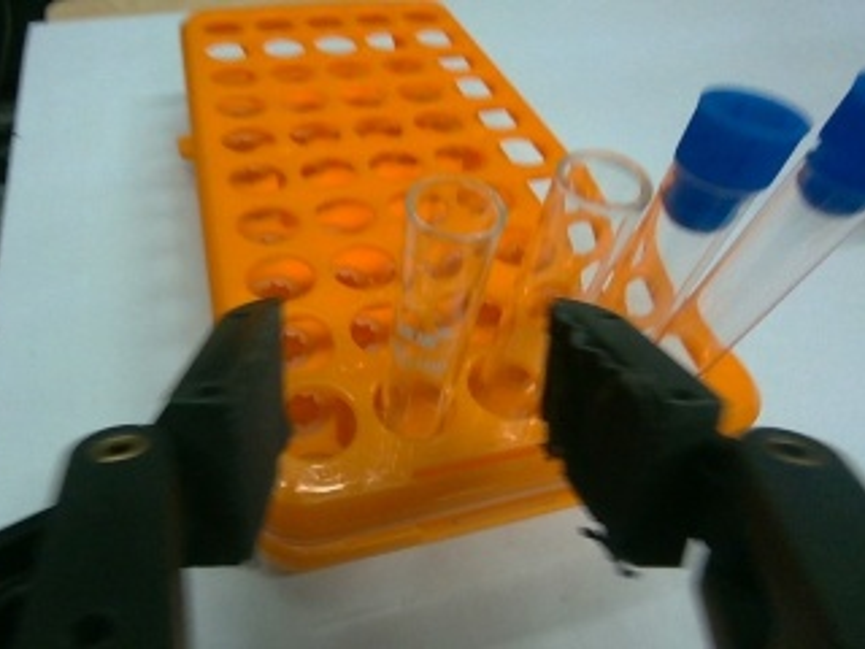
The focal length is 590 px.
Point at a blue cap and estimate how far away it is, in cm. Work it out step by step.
Position in the image: (747, 128)
Edge pixels: (683, 138), (770, 182)
Apparent size = sqrt((770 - 683)^2 + (182 - 138)^2) = 97 px
Real size: about 1.5 cm
Distance from the camera = focal length * real size / apparent size = 590 * 1.5 / 97 = 9.1 cm
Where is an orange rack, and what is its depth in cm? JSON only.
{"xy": [352, 98], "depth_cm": 22.6}
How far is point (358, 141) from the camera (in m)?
0.202
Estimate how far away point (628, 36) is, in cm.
38.1
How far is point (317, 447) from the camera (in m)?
0.130
